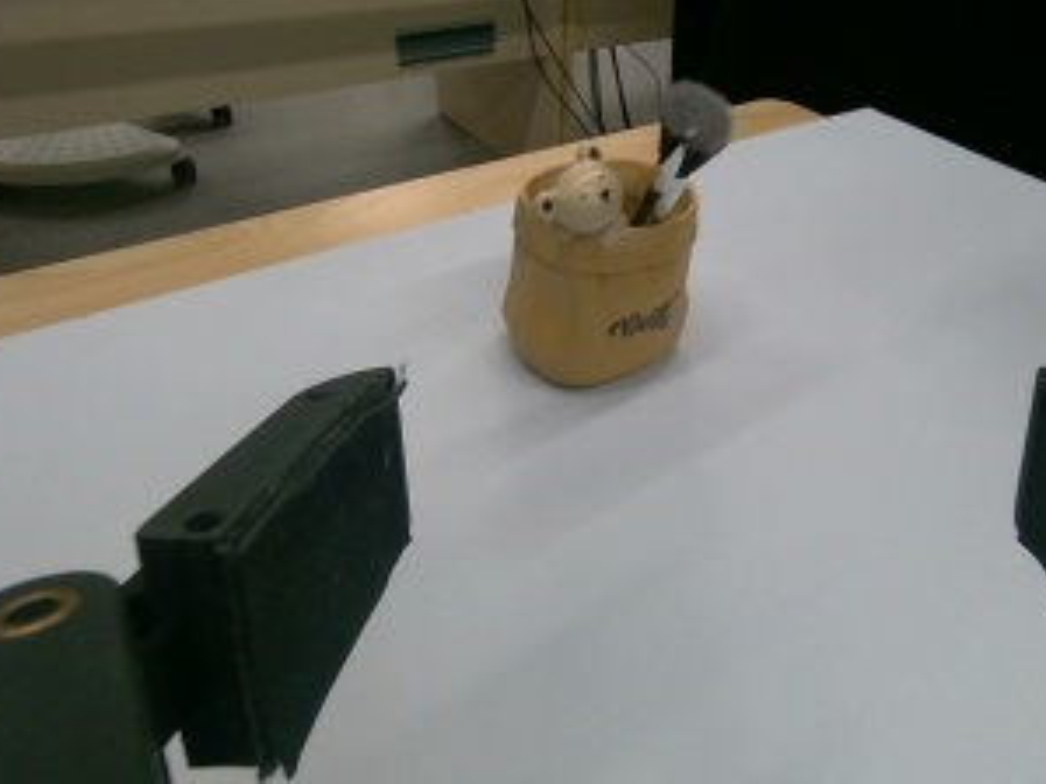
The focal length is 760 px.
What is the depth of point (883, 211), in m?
0.508
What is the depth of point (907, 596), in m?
0.265
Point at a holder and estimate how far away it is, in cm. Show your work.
Location: (599, 292)
Endpoints: (512, 258), (685, 281)
Span in the image = √((685 − 512)² + (281 − 258)²) = 175 px
Real span ≈ 7.5 cm
Distance = focal length × real span / span in the image = 760 × 7.5 / 175 = 32.6 cm
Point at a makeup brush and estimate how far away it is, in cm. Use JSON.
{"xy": [683, 134], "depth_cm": 25.2}
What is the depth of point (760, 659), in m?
0.241
